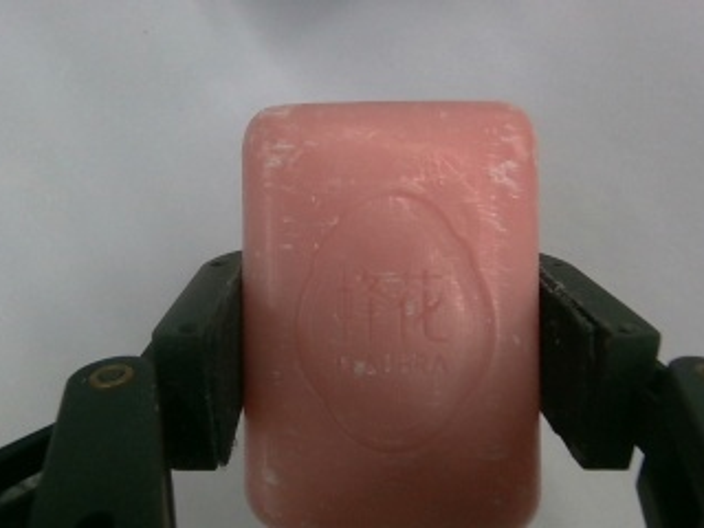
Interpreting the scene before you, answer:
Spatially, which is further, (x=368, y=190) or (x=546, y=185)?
(x=546, y=185)

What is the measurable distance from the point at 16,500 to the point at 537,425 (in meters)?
0.08

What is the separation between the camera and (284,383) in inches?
3.34

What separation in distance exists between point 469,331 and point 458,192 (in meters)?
0.02

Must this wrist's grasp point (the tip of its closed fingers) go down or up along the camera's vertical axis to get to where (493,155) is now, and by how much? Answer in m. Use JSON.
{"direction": "up", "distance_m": 0.028}

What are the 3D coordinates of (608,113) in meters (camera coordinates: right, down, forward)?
(0.078, -0.046, 0.146)

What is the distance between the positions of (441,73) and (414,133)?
7.6cm

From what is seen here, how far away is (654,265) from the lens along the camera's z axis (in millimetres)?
143

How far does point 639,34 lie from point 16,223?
206 mm

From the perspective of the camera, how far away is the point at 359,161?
0.08m

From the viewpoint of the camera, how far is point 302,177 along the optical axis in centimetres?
8.4

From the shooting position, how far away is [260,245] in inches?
3.37

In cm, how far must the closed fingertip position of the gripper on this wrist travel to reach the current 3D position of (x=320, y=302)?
3.2

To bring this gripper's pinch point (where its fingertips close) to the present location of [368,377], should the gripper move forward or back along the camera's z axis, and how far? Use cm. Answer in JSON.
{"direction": "back", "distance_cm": 2.9}

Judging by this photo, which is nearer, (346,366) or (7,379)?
(346,366)

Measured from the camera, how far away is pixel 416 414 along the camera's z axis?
83mm

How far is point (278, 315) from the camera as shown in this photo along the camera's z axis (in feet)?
0.28

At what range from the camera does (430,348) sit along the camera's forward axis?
0.08 m

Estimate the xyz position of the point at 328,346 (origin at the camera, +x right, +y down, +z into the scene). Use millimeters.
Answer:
(-4, 14, 83)

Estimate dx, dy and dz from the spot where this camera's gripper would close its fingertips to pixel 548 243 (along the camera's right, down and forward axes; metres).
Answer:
(0.052, -0.015, 0.032)

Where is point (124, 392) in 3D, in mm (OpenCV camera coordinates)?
(-31, 17, 64)

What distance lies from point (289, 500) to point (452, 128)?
0.237 feet

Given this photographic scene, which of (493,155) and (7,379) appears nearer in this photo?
(493,155)

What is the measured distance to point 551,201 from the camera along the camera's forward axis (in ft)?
0.48

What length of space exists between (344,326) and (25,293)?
4.98 inches
